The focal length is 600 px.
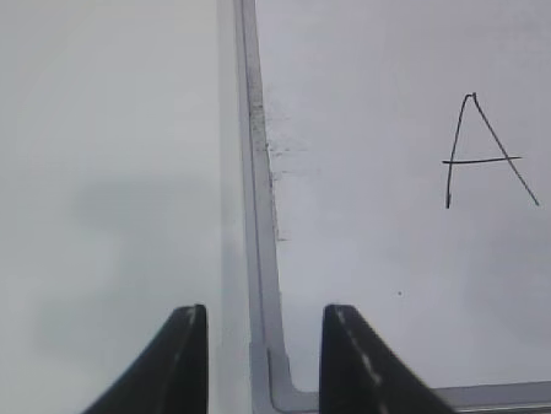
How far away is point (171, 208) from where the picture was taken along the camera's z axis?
0.377m

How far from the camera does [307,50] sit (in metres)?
0.463

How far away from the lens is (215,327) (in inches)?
12.87

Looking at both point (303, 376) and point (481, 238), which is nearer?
point (303, 376)

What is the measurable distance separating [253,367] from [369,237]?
0.104 meters

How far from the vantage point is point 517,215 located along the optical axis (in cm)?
36.4

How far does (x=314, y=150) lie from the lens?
40.1 cm

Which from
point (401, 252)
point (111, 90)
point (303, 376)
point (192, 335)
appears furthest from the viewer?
point (111, 90)

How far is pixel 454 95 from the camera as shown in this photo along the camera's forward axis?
42.8 cm

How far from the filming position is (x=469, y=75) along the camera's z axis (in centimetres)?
44.0

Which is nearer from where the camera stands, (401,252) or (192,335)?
(192,335)

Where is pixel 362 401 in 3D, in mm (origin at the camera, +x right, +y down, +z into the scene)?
(12, 27, 85)

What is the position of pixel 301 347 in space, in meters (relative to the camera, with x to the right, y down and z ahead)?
(0.013, 0.073, 0.317)

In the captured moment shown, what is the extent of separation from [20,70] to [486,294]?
371 millimetres

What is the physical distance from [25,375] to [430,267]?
0.225 meters

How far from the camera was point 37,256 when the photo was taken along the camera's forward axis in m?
0.358

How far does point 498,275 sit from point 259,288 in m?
0.132

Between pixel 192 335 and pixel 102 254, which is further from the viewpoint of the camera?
pixel 102 254

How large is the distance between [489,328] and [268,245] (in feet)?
0.416

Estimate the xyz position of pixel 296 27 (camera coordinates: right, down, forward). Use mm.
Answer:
(17, -144, 482)

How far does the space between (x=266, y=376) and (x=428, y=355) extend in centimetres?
8.3

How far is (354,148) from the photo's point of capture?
40.1cm

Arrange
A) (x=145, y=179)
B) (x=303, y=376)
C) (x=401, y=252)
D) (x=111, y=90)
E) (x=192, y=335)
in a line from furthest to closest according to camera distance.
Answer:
(x=111, y=90), (x=145, y=179), (x=401, y=252), (x=303, y=376), (x=192, y=335)
